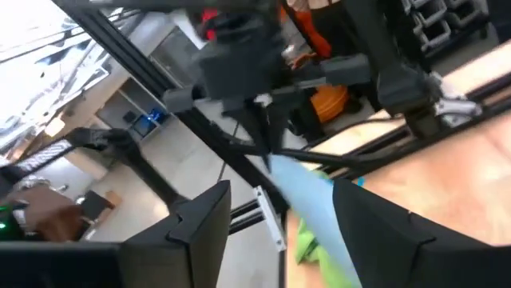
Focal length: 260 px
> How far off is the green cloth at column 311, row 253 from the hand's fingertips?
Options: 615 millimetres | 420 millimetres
420 millimetres
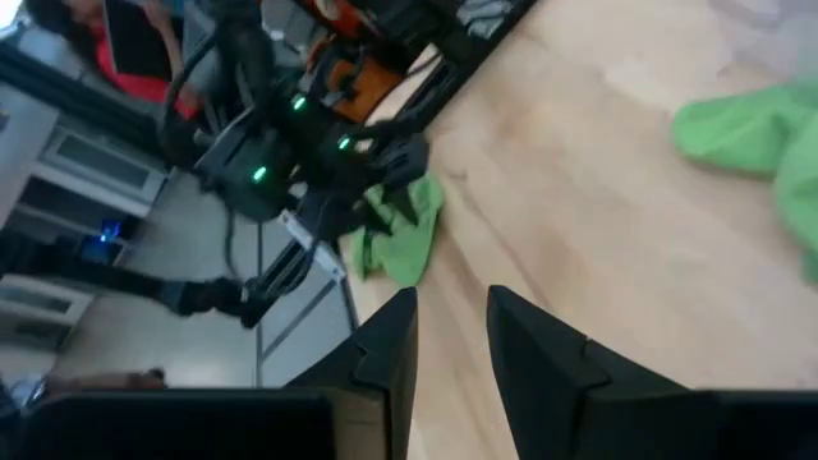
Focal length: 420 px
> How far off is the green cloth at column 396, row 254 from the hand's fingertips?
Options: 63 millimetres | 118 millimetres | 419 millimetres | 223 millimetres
419 millimetres
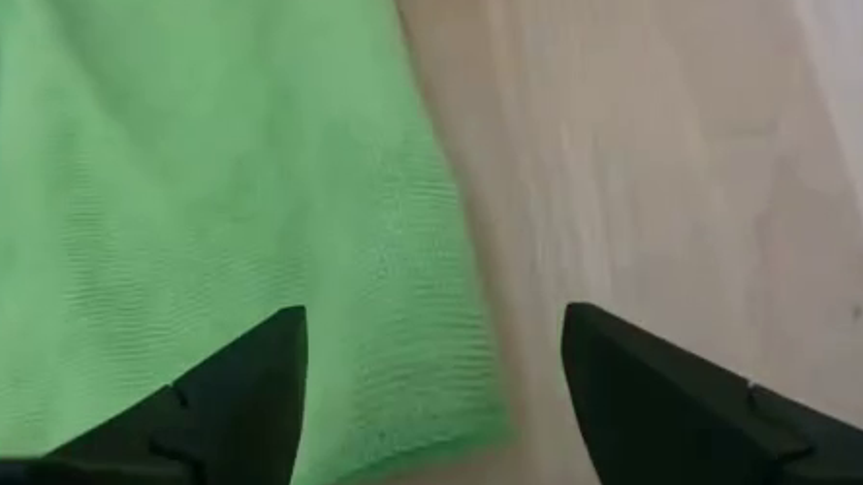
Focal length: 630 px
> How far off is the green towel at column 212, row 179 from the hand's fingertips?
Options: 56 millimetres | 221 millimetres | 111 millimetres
111 millimetres
